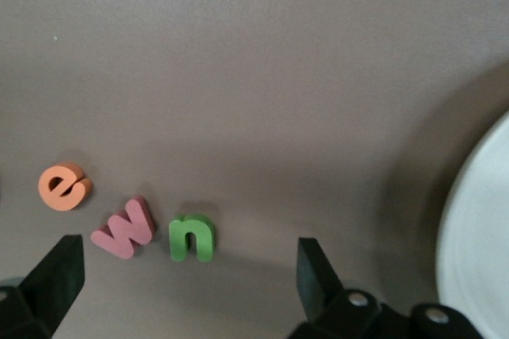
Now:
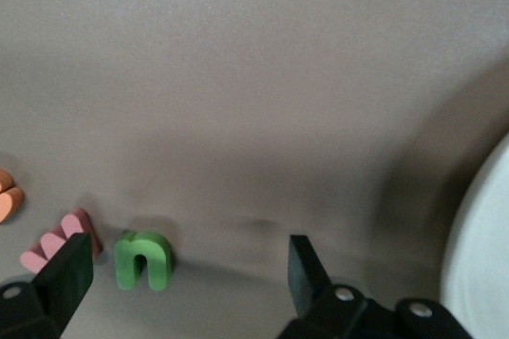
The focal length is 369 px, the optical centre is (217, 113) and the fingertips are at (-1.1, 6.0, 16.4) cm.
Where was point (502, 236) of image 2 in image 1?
[485, 230]
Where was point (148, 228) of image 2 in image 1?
[195, 211]
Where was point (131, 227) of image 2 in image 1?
[181, 210]
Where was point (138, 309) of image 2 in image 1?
[187, 278]
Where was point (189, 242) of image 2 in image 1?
[227, 224]
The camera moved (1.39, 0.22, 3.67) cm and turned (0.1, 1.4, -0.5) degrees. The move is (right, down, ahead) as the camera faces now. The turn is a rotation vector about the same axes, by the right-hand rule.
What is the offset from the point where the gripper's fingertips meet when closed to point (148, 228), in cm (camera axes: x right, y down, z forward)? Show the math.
In image 1: (195, 211)
Lens distortion: small
With the camera's turn undone = (195, 211) rotated by (-0.1, -1.4, 0.5) degrees = (185, 212)
Disparity in x = 185 - 148 = 37 px
Pixels from centre = 185 - 217 = -32 px
Depth = (focal length · move right - pixels from centre · move ahead) / disparity = (369 · 1.39 - (-32) · 3.67) / 37 = (512.91 - (-117.44)) / 37 = 630.35 / 37 = 17.0 cm
Right of the camera = (x - centre x) · depth / focal length = (148 - 217) · 17.0 / 369 = -3.2 cm
Down from the camera = (y - centre y) · depth / focal length = (228 - 113) · 17.0 / 369 = 5.3 cm
From the fingertips = (right, down, depth) - fingertips = (-3.2, 5.3, 17.0) - (-1.1, 6.0, 16.4) = (-2.1, -0.7, 0.6) cm
Between the fingers? maybe
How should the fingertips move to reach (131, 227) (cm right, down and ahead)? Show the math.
In image 1: (181, 210)
Lens distortion: small
With the camera's turn undone = (181, 210) rotated by (-0.1, -1.4, 0.5) degrees = (171, 211)
Disparity in x = 171 - 131 = 40 px
Pixels from centre = 171 - 217 = -46 px
Depth = (focal length · move right - pixels from centre · move ahead) / disparity = (369 · 1.39 - (-46) · 3.67) / 40 = (512.91 - (-168.82)) / 40 = 681.73 / 40 = 17.0 cm
Right of the camera = (x - centre x) · depth / focal length = (131 - 217) · 17.0 / 369 = -4.0 cm
Down from the camera = (y - centre y) · depth / focal length = (227 - 113) · 17.0 / 369 = 5.3 cm
From the fingertips = (right, down, depth) - fingertips = (-4.0, 5.3, 17.0) - (-1.1, 6.0, 16.4) = (-2.9, -0.7, 0.6) cm
Between the fingers? maybe
